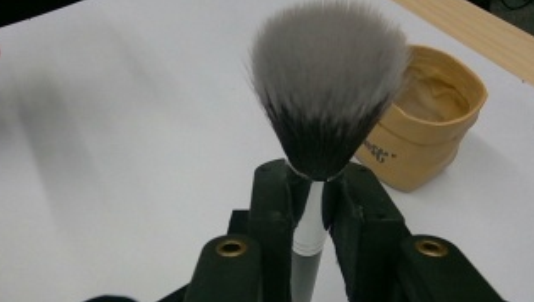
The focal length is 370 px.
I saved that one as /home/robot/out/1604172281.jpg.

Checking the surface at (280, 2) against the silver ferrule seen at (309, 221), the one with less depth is the silver ferrule seen at (309, 221).
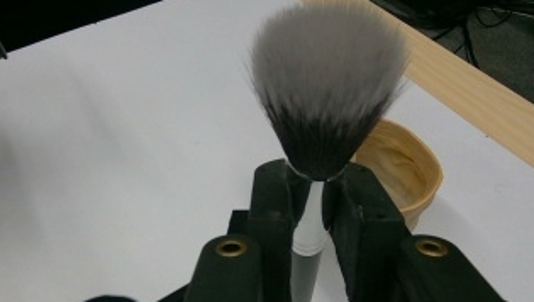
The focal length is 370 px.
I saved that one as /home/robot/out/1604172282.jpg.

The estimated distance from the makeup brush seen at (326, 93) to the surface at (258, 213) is 2.8 centimeters.
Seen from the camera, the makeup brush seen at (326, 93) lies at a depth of 7.1 centimeters.
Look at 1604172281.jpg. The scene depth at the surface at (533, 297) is 21.8 centimeters.
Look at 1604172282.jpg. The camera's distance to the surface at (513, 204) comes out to 29.1 centimeters.
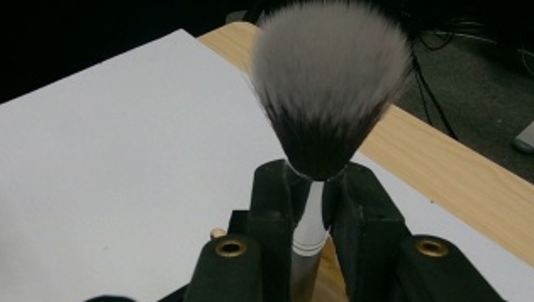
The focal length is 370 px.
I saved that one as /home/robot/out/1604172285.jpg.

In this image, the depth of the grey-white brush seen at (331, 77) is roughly 7.2 centimeters.
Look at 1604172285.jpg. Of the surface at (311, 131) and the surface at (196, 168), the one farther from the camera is the surface at (196, 168).
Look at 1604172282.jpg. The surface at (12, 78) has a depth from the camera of 41.0 centimeters.
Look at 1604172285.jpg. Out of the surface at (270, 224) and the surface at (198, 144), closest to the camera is the surface at (270, 224).
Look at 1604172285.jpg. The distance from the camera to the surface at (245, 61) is 49.4 centimeters.
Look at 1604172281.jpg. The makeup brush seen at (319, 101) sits 7.1 centimeters from the camera.
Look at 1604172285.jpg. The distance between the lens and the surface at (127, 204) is 32.1 centimeters.
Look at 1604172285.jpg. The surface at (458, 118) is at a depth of 132.1 centimeters.
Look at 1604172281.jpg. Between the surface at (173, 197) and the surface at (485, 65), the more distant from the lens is the surface at (485, 65).
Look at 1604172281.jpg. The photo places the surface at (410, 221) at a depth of 25.7 centimeters.
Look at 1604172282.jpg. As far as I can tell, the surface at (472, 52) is 145.2 centimeters from the camera.
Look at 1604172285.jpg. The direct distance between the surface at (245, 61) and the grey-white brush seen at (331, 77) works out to 43.6 centimeters.
